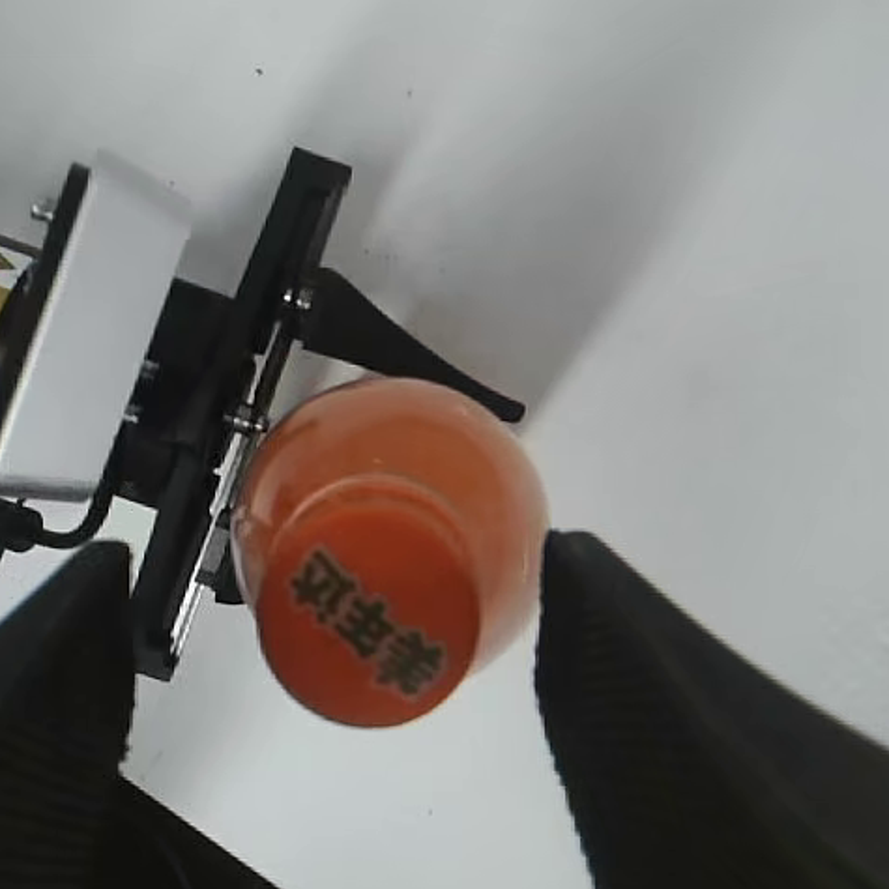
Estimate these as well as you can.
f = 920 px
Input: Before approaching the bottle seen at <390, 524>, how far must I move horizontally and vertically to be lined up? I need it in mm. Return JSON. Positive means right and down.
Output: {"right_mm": 7, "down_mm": -12}
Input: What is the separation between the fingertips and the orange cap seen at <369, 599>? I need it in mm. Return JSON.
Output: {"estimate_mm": 7}
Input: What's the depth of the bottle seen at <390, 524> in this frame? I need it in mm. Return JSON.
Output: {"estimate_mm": 117}
